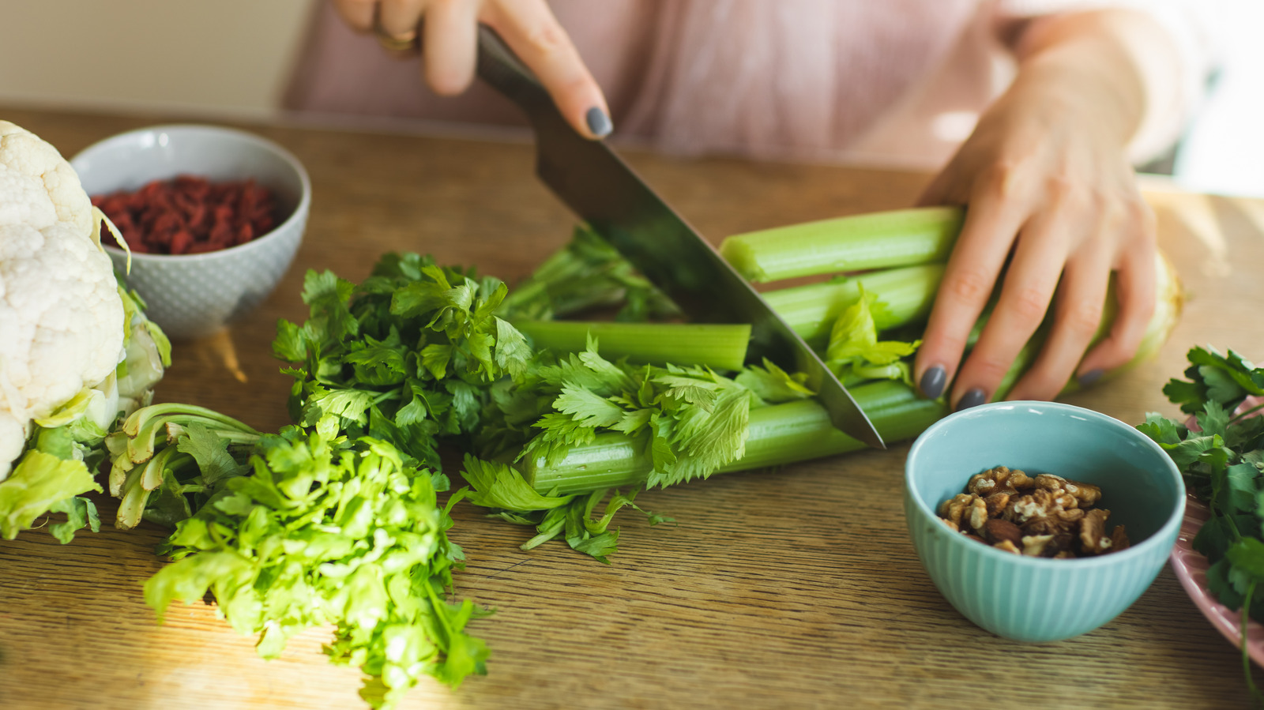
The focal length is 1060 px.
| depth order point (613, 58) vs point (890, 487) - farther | point (613, 58) |
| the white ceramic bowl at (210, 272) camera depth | 449 millimetres |
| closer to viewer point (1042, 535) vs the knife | point (1042, 535) |
